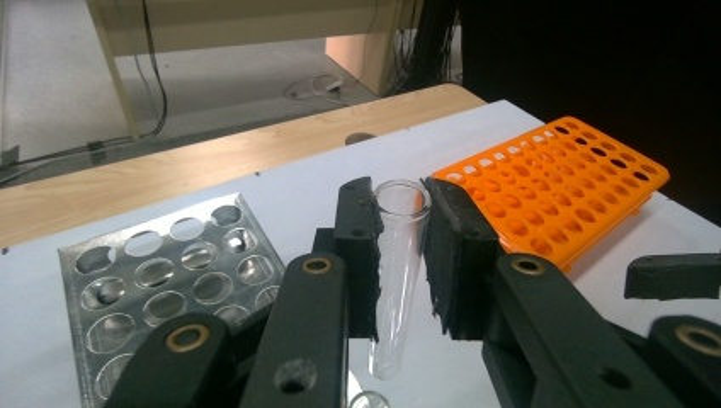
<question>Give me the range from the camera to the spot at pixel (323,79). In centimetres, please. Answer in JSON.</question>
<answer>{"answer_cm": 206}</answer>
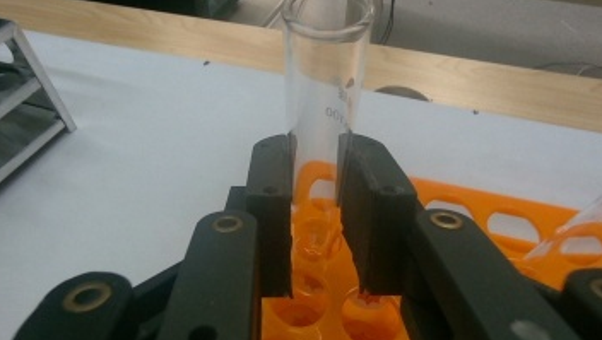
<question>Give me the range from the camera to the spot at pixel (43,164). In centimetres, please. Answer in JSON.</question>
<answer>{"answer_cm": 22}</answer>
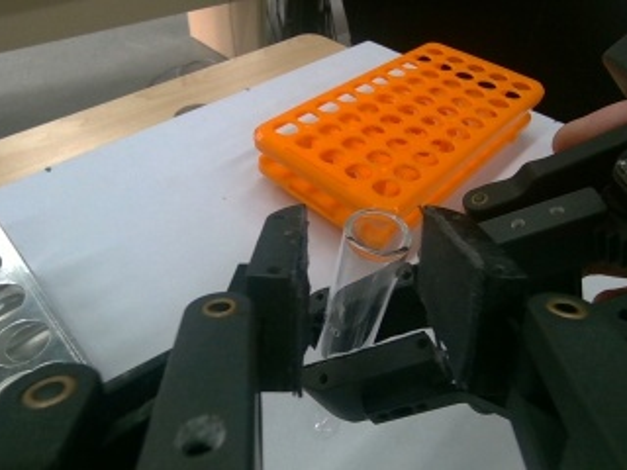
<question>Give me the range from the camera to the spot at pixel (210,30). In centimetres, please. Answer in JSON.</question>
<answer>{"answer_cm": 203}</answer>
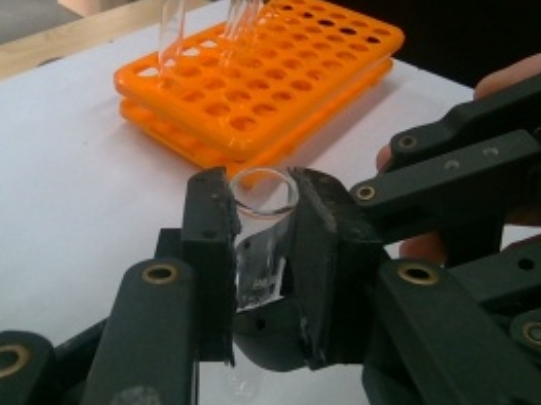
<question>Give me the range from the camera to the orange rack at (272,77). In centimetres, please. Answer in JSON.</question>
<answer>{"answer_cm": 34}</answer>
